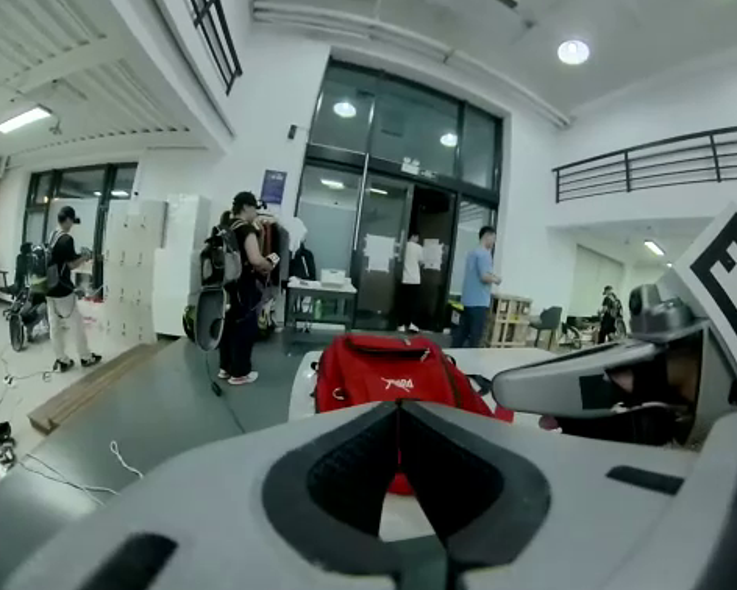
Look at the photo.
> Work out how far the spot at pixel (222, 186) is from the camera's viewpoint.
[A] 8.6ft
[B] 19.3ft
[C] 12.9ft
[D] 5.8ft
A
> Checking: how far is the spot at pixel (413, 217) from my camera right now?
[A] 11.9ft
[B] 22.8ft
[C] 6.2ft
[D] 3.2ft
A
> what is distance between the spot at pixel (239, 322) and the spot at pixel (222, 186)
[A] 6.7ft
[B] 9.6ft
A
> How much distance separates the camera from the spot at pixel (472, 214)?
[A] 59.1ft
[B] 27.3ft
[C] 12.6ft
C
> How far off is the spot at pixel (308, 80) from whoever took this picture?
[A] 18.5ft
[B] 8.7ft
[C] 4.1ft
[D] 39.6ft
B
